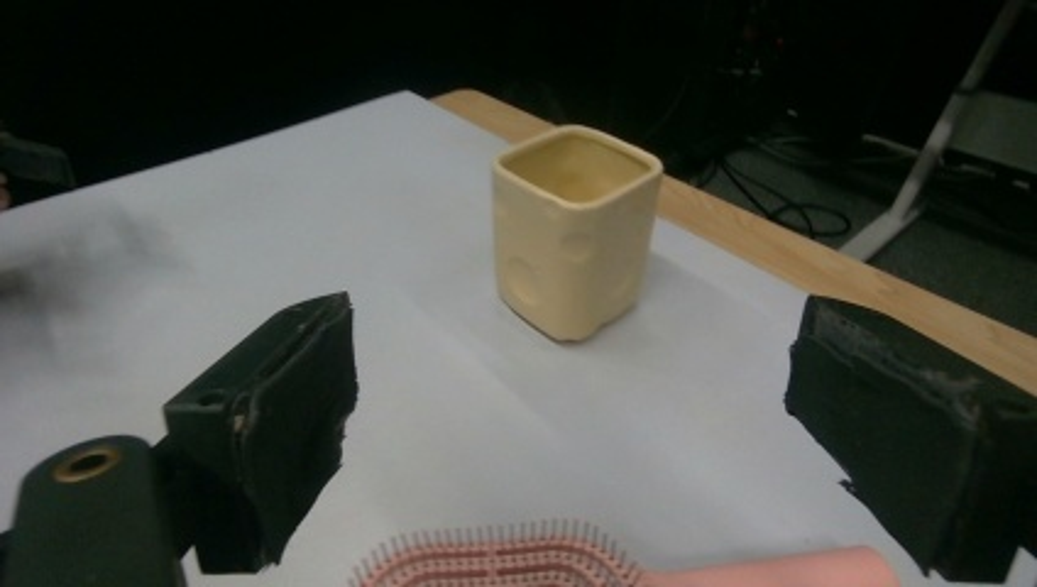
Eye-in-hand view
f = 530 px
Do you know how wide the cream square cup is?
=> 3.8 inches
